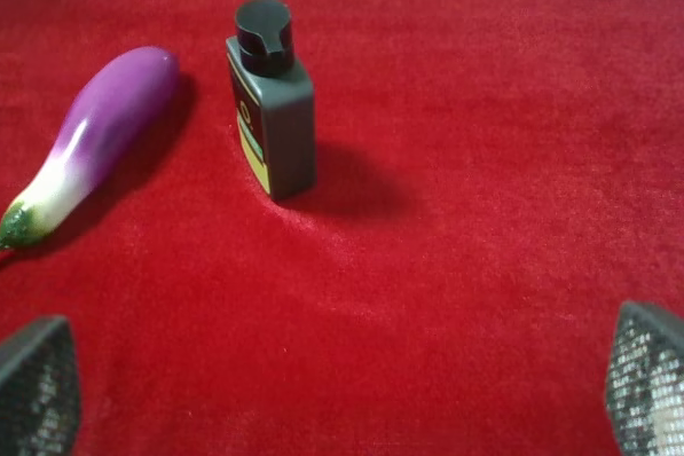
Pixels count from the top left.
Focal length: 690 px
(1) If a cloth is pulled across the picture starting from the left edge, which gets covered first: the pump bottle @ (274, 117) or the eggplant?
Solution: the eggplant
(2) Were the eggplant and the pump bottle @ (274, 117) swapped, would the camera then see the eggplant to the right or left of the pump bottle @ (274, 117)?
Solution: right
